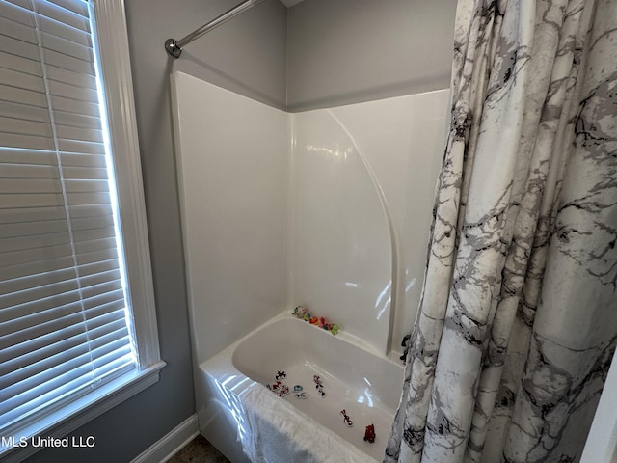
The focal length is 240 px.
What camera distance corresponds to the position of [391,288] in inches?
56.7

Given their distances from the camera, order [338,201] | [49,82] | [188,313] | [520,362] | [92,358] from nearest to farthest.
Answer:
[520,362]
[49,82]
[92,358]
[188,313]
[338,201]

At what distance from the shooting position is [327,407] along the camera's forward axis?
153cm

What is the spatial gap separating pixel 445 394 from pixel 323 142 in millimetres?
1404

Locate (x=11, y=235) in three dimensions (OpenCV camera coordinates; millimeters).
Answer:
(-975, 14, 782)

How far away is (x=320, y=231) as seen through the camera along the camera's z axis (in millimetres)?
1678

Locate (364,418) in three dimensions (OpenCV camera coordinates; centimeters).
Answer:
(35, 114, 146)

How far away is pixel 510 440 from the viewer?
2.22 ft

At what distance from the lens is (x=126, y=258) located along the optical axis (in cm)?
104

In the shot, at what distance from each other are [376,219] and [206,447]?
1646 millimetres

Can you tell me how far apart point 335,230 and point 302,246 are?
31 cm

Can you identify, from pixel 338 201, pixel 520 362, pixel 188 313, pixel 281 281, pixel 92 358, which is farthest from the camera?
pixel 281 281

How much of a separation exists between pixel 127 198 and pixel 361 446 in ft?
5.63

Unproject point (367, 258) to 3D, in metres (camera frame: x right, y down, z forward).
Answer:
(0.37, 0.17, 1.50)

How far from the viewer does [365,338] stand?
1584mm

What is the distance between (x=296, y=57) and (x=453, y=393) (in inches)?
78.6

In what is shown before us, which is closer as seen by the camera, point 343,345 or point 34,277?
point 34,277

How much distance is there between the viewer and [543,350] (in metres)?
0.59

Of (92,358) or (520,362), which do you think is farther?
(92,358)

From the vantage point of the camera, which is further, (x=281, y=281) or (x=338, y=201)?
(x=281, y=281)

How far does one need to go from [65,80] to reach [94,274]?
725 mm

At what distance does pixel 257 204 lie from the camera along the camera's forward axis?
60.9 inches

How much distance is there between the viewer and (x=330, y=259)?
5.49 feet
